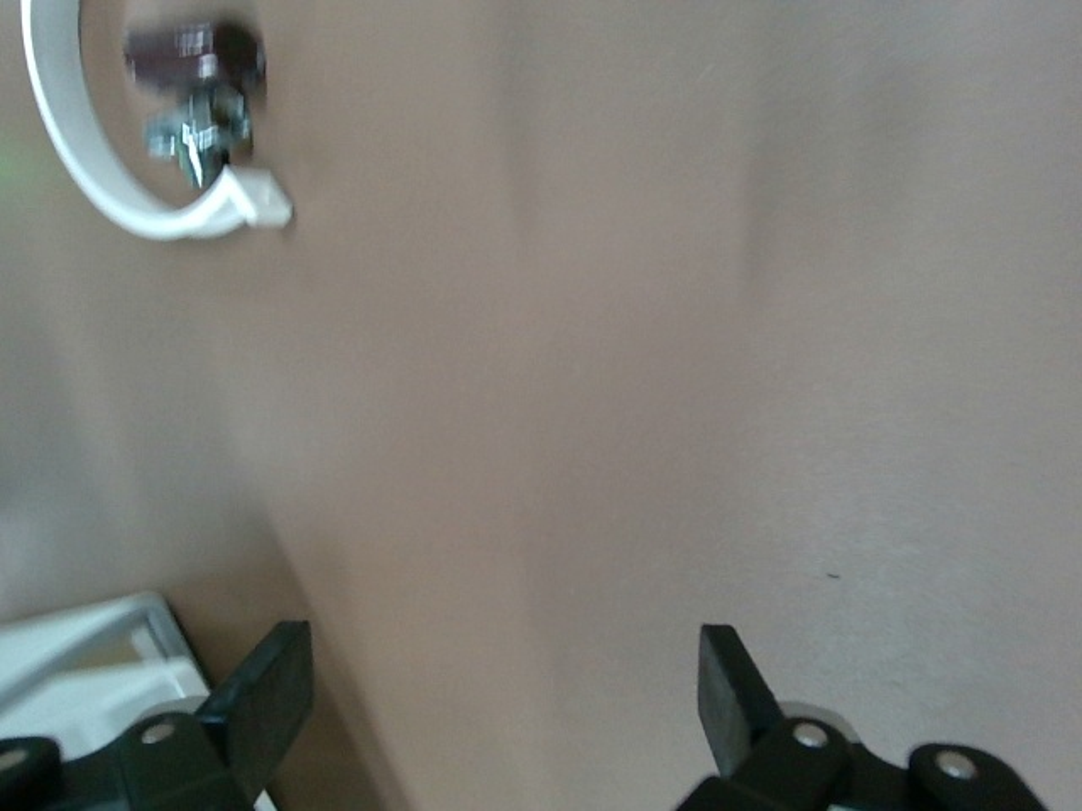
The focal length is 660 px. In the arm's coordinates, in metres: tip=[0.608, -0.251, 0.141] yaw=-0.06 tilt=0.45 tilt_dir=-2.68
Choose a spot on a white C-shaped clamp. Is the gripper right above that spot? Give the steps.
White C-shaped clamp: pixel (245, 195)
Where the gripper would land: (648, 458)
Error right in the picture ~ -0.195 m
Error up in the picture ~ 0.117 m
Picture right, in the arm's axes = (cos(yaw), sin(yaw)) = (cos(-0.06), sin(-0.06)) = (0.998, -0.060)
Picture up, in the arm's axes = (-sin(yaw), cos(yaw)) = (0.060, 0.998)
Move = error right * picture right + error up * picture up = -0.195 * (0.998, -0.060) + 0.117 * (0.060, 0.998) = (-0.188, 0.128) m
Goal = tip + move = (0.608, -0.251) + (-0.188, 0.128) = (0.420, -0.123) m
Distance to move = sqrt((-0.188)**2 + 0.128**2) = 0.227 m
Lined up (within 0.02 m)? 0.227 >= 0.02, so no
